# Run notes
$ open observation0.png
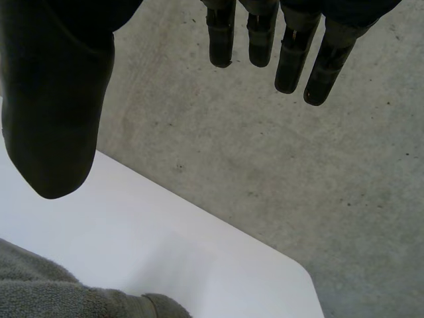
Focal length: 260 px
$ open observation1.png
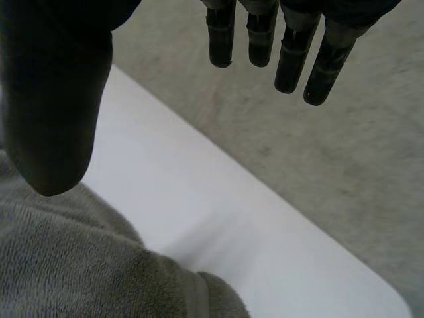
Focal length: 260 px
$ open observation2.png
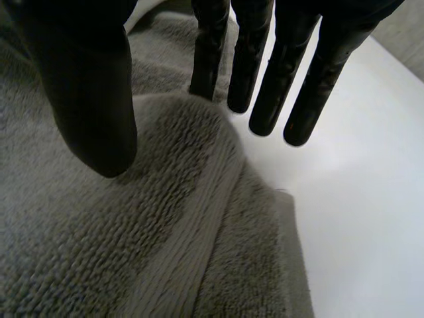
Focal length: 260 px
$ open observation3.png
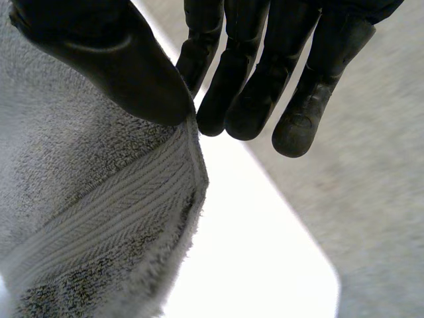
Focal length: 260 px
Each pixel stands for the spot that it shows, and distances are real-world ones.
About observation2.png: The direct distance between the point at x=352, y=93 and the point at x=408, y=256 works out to 0.256m.
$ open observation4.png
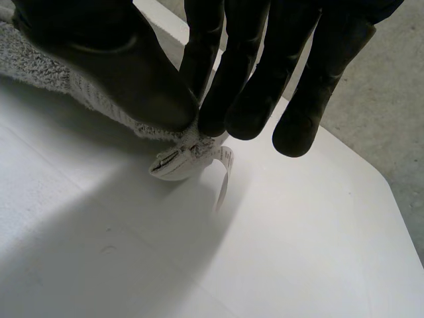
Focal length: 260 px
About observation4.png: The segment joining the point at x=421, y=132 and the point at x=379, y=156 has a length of 0.093m.
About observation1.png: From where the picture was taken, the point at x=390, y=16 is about 0.490m away.
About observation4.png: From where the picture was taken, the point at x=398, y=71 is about 0.527m away.
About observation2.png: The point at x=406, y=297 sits 0.227m from the camera.
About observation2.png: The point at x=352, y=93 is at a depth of 0.411m.
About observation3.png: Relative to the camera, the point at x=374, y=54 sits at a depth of 0.567m.
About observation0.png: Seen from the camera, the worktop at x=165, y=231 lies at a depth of 0.572m.
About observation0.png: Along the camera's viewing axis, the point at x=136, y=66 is 0.684m out.
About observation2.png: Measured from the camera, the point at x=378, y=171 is 0.318m away.
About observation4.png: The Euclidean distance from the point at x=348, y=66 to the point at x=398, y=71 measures 0.093m.
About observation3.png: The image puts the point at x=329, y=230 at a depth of 0.693m.
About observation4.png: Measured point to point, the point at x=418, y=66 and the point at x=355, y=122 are 0.153m apart.
